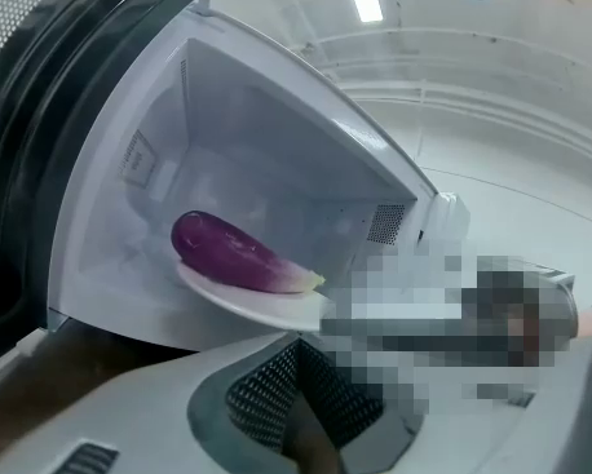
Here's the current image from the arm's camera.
Query: Please give distance of the eggplant at pixel <229, 252> from the point at <352, 53>. Report lengths in inches. A rough figure will do.
Result: Approximately 122 inches.
Query: What's the length of the vector from the point at <372, 65> to the point at <305, 253> in inches? A rough figure will do.
Result: Straight line: 111 inches.
Query: Between the point at <162, 75> and the point at <225, 273>, how far is it in inches? A rough figure will do.
Result: Around 6 inches, point to point.
Query: The eggplant at pixel <229, 252> is how far from the camera in inches? A rough figure will do.
Result: Close to 6 inches.
Query: Which is farther away in this picture, the point at <372, 65> or the point at <162, 75>?
Result: The point at <372, 65> is the more distant one.
Query: Is the point at <352, 53> nearer to the camera than the point at <225, 273>, or the other way round?
Result: The point at <225, 273> is closer to the camera.
